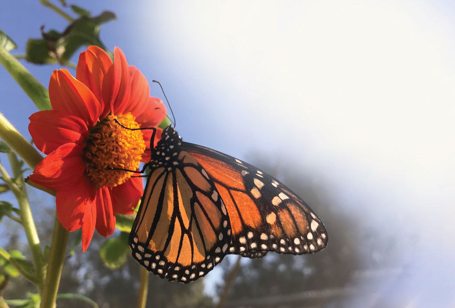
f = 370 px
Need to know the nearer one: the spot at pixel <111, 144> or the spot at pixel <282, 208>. the spot at pixel <111, 144>
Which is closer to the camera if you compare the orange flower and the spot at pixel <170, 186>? the orange flower
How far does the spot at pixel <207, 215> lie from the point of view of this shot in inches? 6.0 inches
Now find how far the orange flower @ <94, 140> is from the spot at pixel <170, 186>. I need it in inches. 1.9 inches
